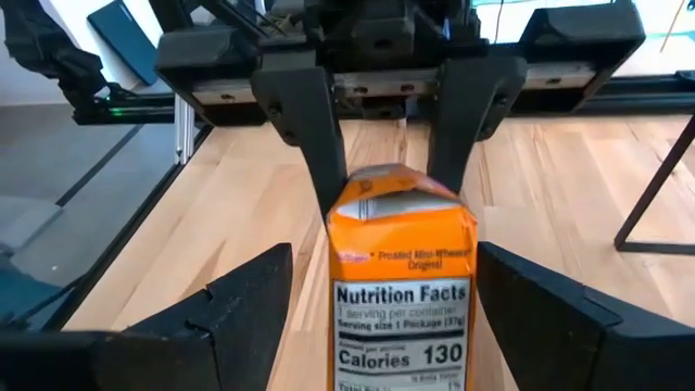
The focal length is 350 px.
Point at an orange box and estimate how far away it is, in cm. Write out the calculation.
Location: (402, 224)
Edges: (330, 277), (475, 277)
Size in the image = 475 − 330 = 145 px
True size ≈ 3.7 cm
Depth = focal length × true size ÷ size in the image = 350 × 3.7 ÷ 145 = 8.9 cm
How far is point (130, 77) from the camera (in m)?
2.914
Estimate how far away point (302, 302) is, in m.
0.332
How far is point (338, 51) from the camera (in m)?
0.143
